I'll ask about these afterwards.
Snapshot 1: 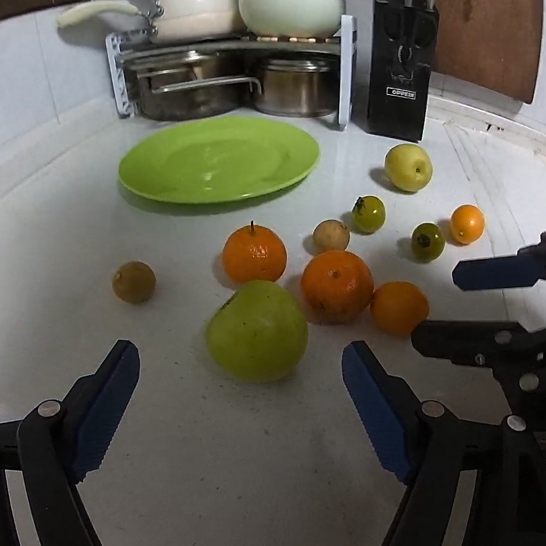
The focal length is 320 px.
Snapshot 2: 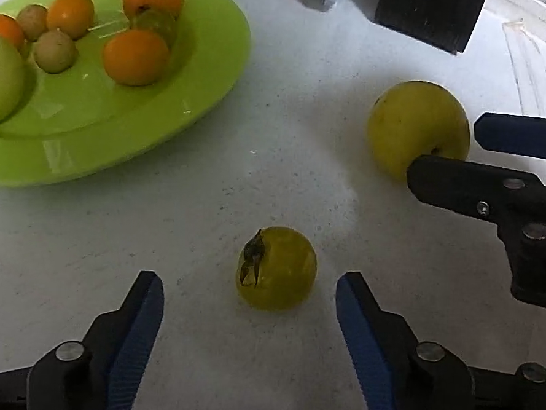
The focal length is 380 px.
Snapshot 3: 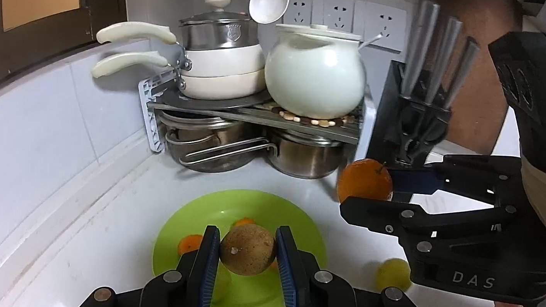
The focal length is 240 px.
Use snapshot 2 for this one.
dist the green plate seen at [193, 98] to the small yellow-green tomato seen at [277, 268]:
10 centimetres
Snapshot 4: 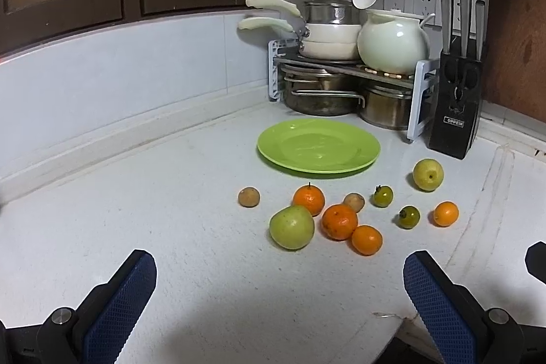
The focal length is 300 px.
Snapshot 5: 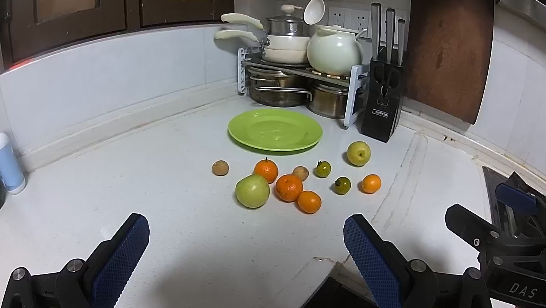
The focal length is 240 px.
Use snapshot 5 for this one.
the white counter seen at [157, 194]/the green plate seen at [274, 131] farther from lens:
the green plate
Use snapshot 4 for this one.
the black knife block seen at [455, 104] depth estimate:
50 centimetres
